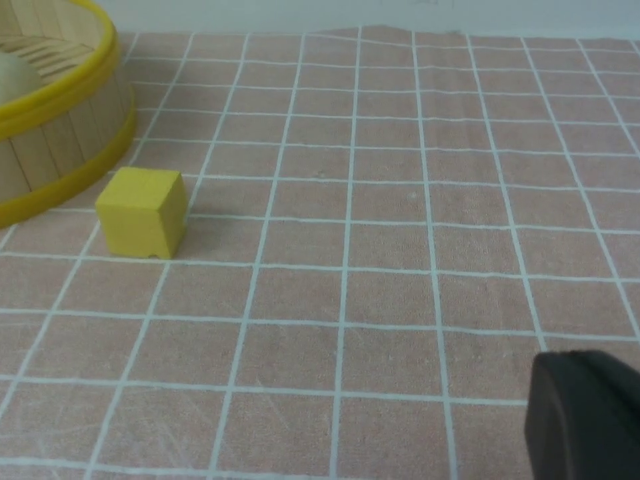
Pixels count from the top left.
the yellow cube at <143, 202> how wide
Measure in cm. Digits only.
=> 4.8
